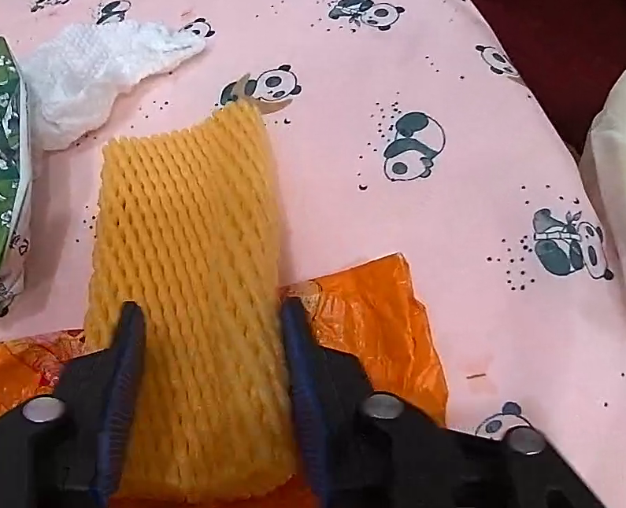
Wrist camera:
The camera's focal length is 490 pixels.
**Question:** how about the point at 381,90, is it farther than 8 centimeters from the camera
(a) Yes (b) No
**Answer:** (a) Yes

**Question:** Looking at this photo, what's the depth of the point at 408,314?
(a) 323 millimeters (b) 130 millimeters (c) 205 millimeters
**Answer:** (b) 130 millimeters

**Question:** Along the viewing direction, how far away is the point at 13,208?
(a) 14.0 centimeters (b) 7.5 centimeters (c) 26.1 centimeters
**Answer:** (a) 14.0 centimeters

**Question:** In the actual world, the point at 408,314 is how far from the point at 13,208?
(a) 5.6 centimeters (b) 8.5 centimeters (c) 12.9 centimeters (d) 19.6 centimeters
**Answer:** (c) 12.9 centimeters

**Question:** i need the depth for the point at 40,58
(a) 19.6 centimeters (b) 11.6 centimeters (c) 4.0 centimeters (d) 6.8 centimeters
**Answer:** (a) 19.6 centimeters

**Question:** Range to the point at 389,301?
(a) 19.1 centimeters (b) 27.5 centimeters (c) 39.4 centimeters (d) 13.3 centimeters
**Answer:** (d) 13.3 centimeters

